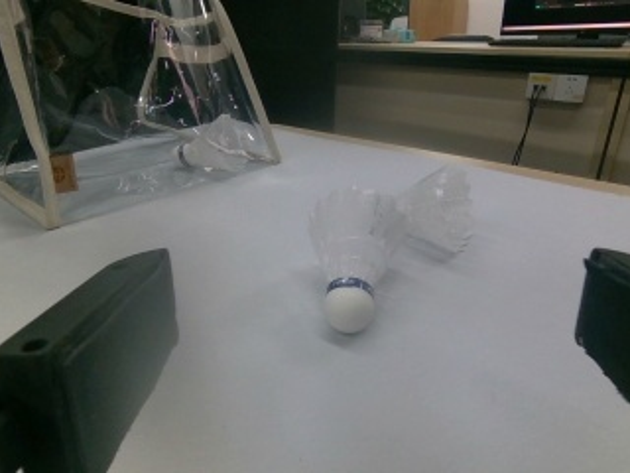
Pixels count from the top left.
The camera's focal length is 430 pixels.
| closer one (the spot at pixel (378, 440), the spot at pixel (516, 282)) | the spot at pixel (378, 440) |
| the spot at pixel (593, 239) camera depth | 30.7 cm |
| excess range of the spot at pixel (347, 101) relative to the spot at pixel (530, 235) | 137.6 cm |
| the spot at pixel (325, 213) depth estimate | 25.7 cm |
| depth to the spot at pixel (327, 430) | 17.1 cm |
